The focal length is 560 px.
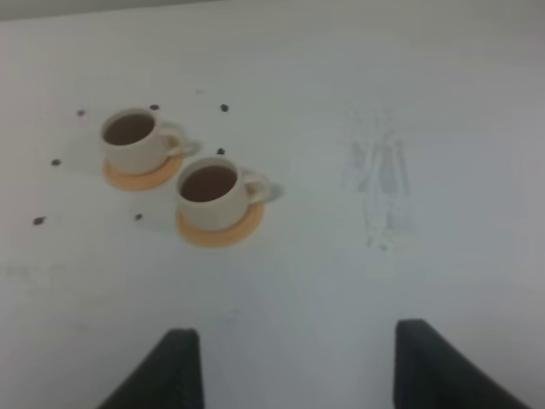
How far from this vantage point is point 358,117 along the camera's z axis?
53.1 cm

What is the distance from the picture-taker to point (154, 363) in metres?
0.100

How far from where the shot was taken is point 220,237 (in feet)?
1.474

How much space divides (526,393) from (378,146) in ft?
0.771

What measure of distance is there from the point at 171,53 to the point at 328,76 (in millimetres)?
186

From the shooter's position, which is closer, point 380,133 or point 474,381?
point 474,381

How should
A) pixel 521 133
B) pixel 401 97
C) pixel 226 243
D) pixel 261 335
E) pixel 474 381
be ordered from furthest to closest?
pixel 401 97
pixel 521 133
pixel 226 243
pixel 261 335
pixel 474 381

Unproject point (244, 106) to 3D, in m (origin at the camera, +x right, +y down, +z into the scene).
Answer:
(-0.027, -0.097, 0.561)

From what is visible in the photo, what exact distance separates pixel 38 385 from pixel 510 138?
41.5 centimetres

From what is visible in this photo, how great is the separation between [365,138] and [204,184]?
15.4 centimetres

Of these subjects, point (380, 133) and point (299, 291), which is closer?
point (299, 291)

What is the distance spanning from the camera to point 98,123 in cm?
57.1

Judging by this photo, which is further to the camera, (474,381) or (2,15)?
(2,15)

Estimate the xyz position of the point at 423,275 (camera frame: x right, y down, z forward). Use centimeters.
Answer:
(10.8, 5.1, 40.7)

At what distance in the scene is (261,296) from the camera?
41.3cm

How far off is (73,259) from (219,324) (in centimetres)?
14.1

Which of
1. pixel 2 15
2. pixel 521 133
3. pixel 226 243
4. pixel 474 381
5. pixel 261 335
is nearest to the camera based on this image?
pixel 474 381

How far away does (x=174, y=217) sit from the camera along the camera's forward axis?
47.6 centimetres

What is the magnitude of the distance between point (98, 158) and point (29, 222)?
0.087 metres

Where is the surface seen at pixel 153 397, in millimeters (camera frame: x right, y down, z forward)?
(-19, 30, 88)

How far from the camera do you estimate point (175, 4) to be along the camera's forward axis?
73.3 centimetres

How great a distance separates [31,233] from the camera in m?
0.483

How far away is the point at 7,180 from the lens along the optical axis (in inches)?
20.87
